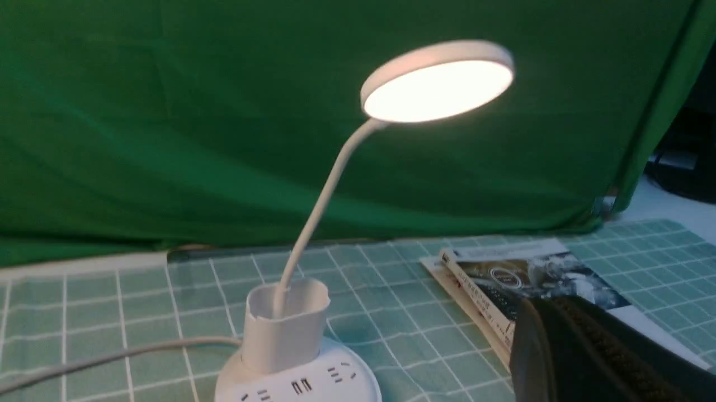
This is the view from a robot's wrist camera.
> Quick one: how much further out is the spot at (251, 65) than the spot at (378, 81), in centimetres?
25.4 cm
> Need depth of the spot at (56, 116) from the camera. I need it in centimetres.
46.3 cm
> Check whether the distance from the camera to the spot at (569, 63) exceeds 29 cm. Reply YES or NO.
YES
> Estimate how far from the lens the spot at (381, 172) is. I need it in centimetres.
61.5 cm
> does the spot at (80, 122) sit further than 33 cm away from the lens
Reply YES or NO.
YES
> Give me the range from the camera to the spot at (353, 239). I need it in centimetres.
63.9 cm
